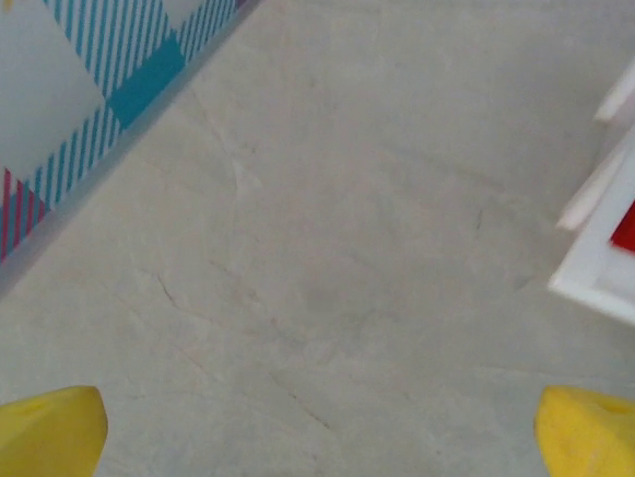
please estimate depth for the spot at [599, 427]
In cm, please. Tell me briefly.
The camera is 7.3 cm from the spot at [599, 427].
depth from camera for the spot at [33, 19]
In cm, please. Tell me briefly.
Looks like 25.8 cm.
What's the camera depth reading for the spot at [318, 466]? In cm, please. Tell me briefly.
Looks like 19.3 cm.
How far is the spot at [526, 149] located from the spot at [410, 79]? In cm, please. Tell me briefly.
About 9.4 cm apart.
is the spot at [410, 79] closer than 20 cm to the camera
nope
